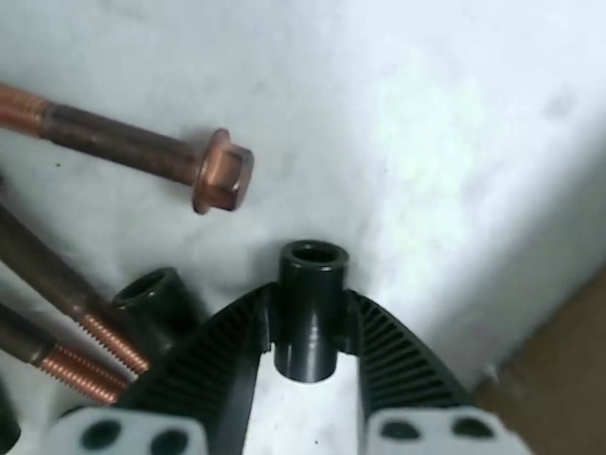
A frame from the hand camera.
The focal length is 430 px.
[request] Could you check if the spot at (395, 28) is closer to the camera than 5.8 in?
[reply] Yes.
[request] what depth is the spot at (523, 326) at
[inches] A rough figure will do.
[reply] 4 in.
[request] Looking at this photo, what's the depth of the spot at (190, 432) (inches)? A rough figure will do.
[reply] 3 in.
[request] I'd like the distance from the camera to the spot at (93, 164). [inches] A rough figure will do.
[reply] 4 in.
